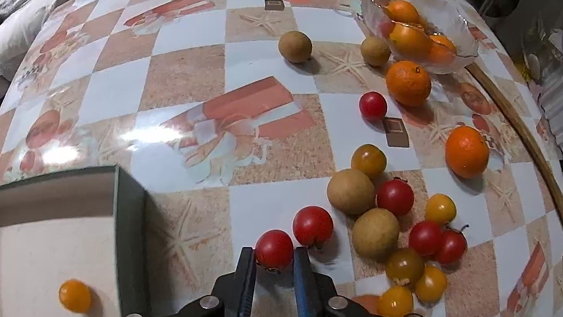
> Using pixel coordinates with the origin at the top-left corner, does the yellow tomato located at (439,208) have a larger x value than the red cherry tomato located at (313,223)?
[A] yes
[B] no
A
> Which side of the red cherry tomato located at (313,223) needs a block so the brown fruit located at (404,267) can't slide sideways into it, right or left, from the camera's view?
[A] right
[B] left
A
